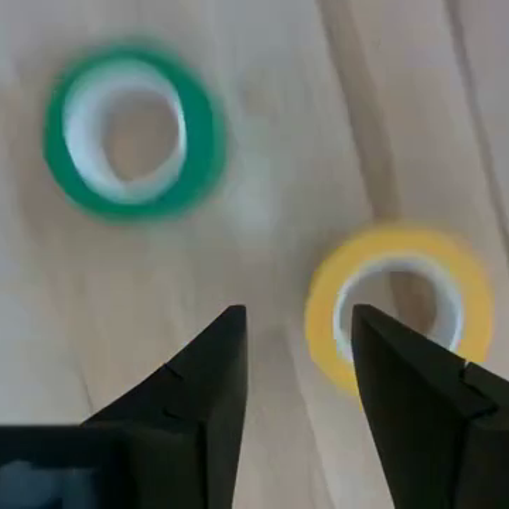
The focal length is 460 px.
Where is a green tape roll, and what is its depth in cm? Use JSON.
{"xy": [129, 68], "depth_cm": 15.7}
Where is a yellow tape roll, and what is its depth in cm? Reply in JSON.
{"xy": [396, 246], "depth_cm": 16.2}
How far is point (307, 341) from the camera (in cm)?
18.0
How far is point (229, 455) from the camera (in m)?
0.08
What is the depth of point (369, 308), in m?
0.10
